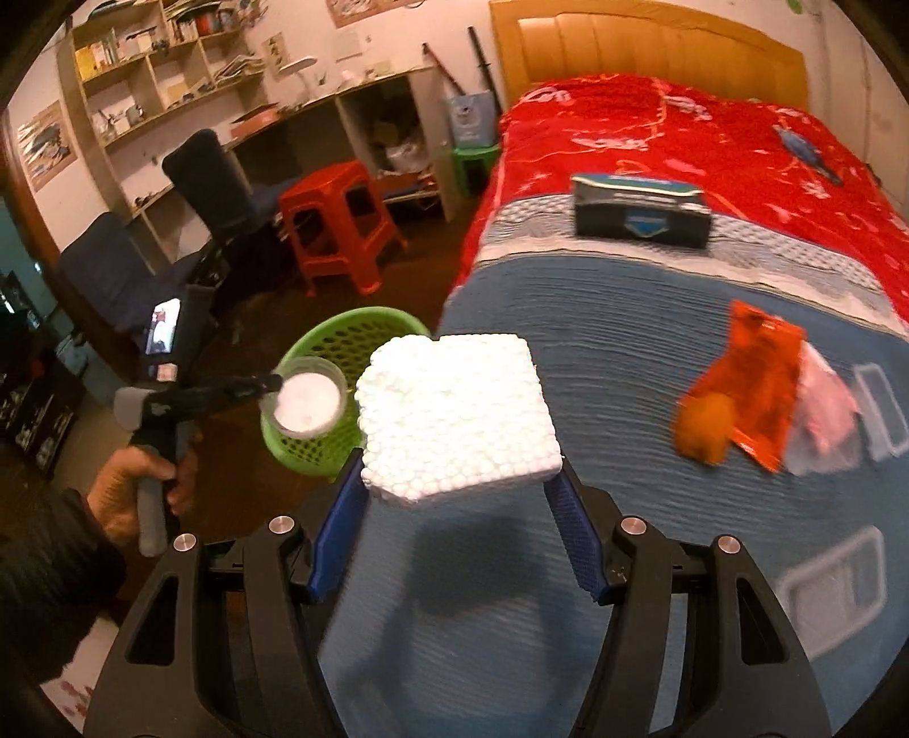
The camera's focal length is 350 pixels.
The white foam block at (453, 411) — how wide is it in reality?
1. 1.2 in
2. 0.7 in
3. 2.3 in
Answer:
3
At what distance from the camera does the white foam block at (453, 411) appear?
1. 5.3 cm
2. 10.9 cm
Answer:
2
